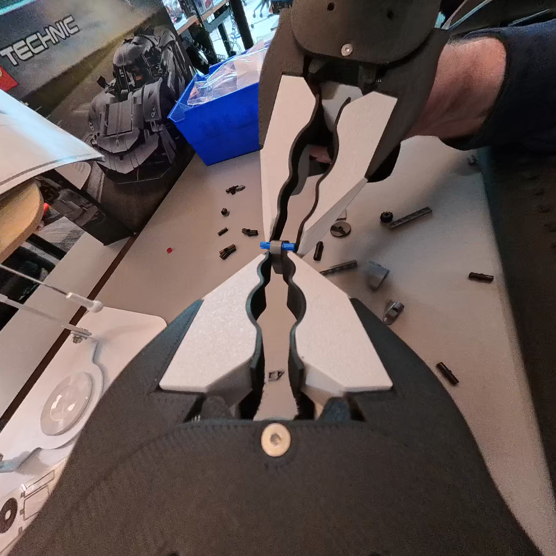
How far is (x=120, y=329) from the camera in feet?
0.999

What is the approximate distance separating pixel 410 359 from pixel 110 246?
20.22 inches

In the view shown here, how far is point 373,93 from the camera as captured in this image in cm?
12.4

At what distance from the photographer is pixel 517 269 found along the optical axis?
0.191 m

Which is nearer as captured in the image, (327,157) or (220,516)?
(220,516)

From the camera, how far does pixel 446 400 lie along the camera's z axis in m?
0.060

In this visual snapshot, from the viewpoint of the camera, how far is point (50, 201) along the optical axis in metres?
0.356

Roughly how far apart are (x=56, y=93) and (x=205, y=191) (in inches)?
8.64

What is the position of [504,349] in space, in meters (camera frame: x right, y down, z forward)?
(0.170, 0.053, 0.175)

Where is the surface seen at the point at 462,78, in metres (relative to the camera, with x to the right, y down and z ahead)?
(0.130, -0.140, 0.164)

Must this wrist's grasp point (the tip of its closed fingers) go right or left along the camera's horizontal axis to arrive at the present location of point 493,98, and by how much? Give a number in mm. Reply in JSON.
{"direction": "right", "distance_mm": 168}

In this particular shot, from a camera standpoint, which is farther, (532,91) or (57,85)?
(57,85)

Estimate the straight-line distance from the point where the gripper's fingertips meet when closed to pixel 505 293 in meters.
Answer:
0.196

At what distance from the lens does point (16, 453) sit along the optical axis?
0.250 m

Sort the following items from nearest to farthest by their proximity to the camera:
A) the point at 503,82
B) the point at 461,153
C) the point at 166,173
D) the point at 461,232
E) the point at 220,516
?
the point at 220,516 → the point at 503,82 → the point at 461,232 → the point at 461,153 → the point at 166,173

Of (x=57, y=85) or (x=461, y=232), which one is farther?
(x=57, y=85)

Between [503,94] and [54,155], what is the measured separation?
38.5 cm

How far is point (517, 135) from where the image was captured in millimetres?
210

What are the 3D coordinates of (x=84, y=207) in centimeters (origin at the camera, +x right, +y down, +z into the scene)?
(-30.9, -11.3, 37.1)

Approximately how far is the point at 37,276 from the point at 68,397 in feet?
3.556

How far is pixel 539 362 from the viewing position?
0.157 m

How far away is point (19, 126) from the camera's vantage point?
0.708 ft

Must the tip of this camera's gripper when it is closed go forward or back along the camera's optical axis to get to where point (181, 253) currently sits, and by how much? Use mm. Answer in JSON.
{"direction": "forward", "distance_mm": 206}

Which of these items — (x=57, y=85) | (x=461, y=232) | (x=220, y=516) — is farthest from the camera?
(x=57, y=85)

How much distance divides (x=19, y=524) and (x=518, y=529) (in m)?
0.362

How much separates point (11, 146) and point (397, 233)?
0.369 meters

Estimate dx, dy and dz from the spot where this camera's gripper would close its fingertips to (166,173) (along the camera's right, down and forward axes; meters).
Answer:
(-0.227, -0.198, 0.323)
